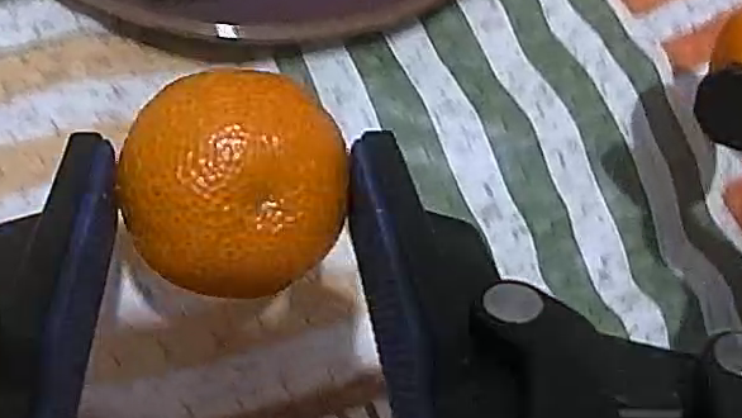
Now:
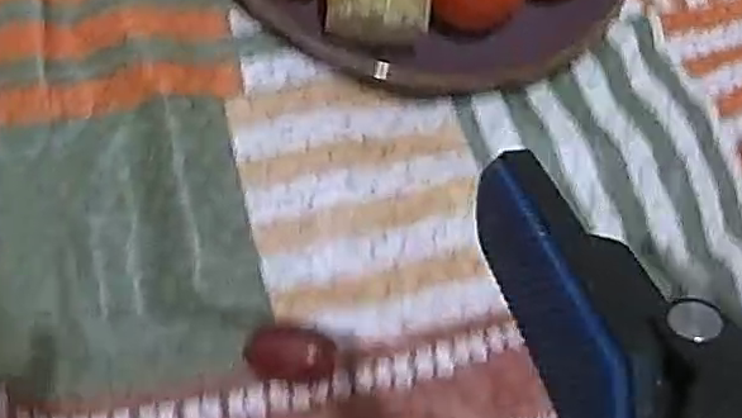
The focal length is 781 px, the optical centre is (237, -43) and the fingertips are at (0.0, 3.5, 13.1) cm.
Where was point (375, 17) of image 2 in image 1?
out of view
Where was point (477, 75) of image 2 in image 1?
[316, 21]
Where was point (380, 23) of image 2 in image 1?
out of view
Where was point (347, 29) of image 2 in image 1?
out of view
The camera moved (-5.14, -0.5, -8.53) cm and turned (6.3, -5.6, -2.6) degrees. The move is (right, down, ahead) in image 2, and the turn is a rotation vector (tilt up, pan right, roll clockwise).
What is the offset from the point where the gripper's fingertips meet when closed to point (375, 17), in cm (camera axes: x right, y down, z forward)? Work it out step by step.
Match in image 1: out of view, so can't triangulate
Depth by eye ~ 25.8 cm
Right of the camera = (x - centre x) * depth / focal length = (375 - 237) * 25.8 / 781 = 4.6 cm
Down from the camera = (y - centre y) * depth / focal length = (17 - (-43)) * 25.8 / 781 = 2.0 cm
Offset = (right, down, depth) - fingertips = (4.6, 2.0, 25.8) - (0.0, 3.5, 13.1) = (4.6, -1.5, 12.7) cm
Between the fingers? no
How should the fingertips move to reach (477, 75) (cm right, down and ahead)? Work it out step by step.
Match in image 1: (316, 21)
Lens distortion: too large to triangulate
Depth by eye ~ 27.0 cm
Right of the camera ~ 8.7 cm
Down from the camera ~ 4.3 cm
Offset = (right, down, depth) - fingertips = (8.7, 4.3, 27.0) - (0.0, 3.5, 13.1) = (8.7, 0.8, 13.9) cm
Between the fingers? no
